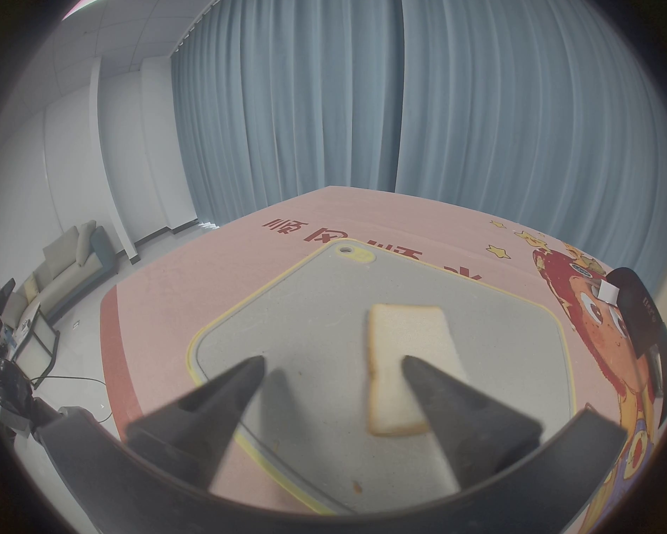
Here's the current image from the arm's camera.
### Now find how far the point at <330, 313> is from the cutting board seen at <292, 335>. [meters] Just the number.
0.031

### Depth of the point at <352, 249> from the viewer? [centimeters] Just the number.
20.1

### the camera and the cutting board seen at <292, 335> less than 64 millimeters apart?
no

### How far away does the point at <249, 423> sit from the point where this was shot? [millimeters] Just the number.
67

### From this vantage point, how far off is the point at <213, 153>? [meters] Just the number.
1.551

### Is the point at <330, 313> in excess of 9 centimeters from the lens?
yes

